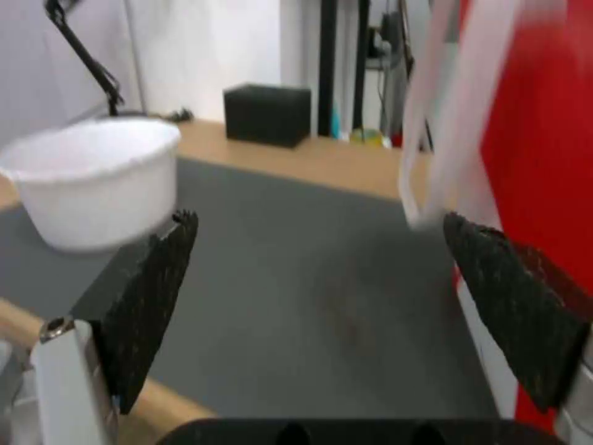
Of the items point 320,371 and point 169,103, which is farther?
point 169,103

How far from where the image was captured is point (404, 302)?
0.351m

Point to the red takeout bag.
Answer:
(538, 154)

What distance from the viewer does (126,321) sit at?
0.079 m

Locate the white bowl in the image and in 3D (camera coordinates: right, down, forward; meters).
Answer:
(93,180), at (-0.254, -0.039, 0.370)

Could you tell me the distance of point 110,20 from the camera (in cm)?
93.4

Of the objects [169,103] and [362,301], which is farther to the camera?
[169,103]

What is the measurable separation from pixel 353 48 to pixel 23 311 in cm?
136.4

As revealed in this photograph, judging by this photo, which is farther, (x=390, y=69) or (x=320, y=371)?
(x=390, y=69)

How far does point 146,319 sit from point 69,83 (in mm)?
1340

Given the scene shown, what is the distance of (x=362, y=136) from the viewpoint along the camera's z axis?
1075 millimetres

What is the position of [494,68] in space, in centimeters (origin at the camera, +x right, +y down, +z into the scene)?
(9.9, -5.8, 14.9)

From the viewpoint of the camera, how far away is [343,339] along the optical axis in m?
0.315

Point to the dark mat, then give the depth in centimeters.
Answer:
[296, 278], 38.6 centimeters

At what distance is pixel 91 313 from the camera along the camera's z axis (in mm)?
73

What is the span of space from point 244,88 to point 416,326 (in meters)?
0.671

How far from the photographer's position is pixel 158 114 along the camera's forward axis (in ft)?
3.421

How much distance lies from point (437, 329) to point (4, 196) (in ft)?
2.513

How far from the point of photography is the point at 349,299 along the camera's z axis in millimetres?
358

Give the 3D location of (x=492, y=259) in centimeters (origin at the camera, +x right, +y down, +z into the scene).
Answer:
(6.4, 0.9, 9.8)
